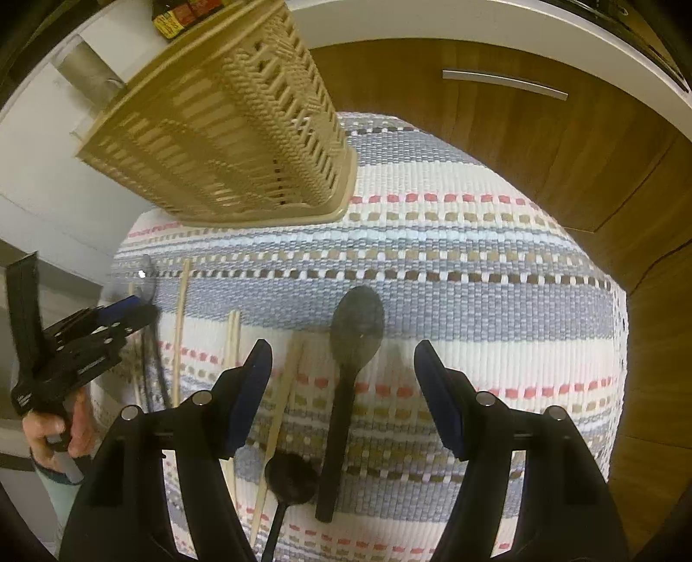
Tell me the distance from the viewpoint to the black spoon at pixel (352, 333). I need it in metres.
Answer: Depth: 0.154 metres.
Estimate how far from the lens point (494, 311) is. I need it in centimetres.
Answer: 13.3 centimetres.
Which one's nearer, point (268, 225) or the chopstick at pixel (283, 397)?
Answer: Should be the chopstick at pixel (283, 397).
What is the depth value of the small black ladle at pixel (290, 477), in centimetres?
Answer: The camera is 13.5 centimetres from the small black ladle at pixel (290, 477).
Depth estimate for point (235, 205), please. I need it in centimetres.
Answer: Looks like 16.7 centimetres.
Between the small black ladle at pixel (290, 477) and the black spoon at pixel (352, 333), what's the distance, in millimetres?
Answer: About 105 millimetres.
